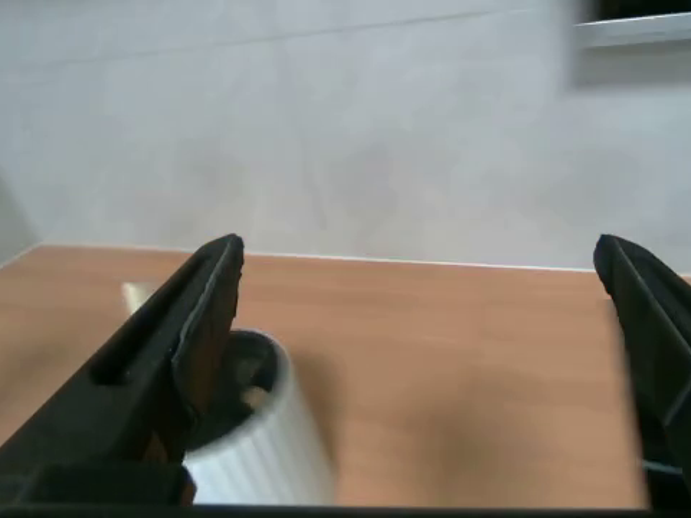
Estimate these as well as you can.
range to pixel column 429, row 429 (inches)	21
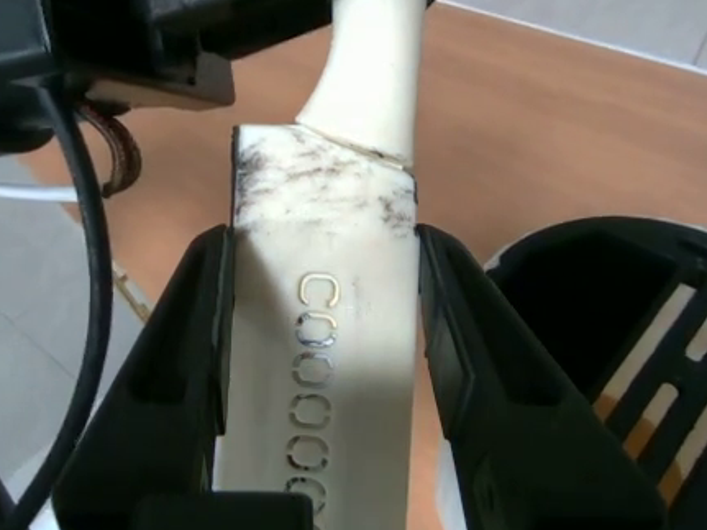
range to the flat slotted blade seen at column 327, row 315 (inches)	5
